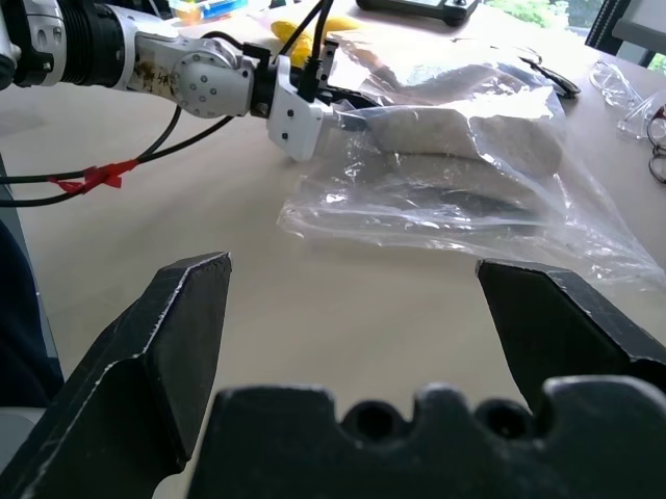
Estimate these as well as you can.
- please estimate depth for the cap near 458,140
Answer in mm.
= 331
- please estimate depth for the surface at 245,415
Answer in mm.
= 48
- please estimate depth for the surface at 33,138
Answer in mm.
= 398
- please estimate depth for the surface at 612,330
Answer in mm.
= 62
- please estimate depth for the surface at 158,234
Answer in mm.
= 319
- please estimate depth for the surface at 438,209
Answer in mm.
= 327
